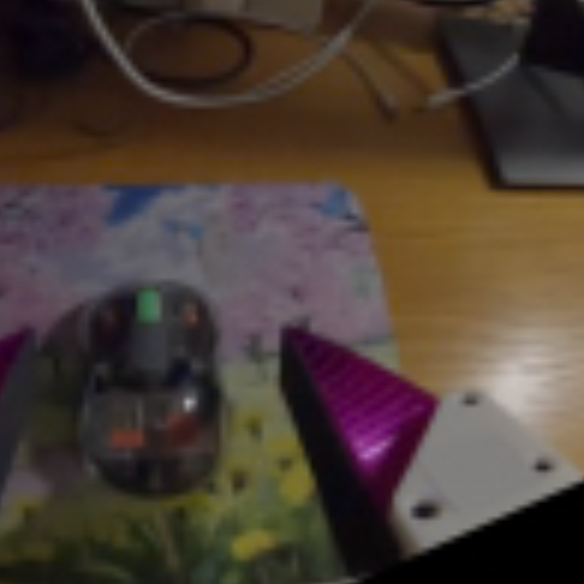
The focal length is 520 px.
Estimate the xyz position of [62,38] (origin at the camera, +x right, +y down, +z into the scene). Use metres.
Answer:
(-0.165, -0.182, 0.322)

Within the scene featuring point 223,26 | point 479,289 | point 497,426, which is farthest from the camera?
point 223,26

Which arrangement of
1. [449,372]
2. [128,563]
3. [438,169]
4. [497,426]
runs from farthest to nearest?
[438,169]
[449,372]
[128,563]
[497,426]

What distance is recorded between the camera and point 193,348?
0.676 feet

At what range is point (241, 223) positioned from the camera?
0.278 meters

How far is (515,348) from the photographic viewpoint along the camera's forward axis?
270 mm

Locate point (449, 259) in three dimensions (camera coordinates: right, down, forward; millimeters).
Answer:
(91, -14, 292)

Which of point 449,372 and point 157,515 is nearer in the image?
point 157,515

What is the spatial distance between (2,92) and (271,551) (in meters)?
0.322

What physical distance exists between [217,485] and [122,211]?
15.2 centimetres

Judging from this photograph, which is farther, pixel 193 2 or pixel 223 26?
pixel 223 26

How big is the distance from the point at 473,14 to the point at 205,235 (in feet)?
1.143

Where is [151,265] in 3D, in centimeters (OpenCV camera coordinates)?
(-7.0, -1.3, 25.6)

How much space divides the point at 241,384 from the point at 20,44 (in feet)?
0.950

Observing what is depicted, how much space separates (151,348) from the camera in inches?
7.61

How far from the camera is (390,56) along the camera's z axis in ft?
1.237

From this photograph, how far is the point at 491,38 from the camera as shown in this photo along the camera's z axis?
1.293 feet

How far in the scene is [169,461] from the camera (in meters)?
0.183

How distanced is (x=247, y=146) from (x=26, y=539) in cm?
24.8

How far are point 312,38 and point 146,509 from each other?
1.131 ft

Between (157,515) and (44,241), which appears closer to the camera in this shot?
(157,515)

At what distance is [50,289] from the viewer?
23.7 centimetres

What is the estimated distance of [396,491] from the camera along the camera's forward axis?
0.092m
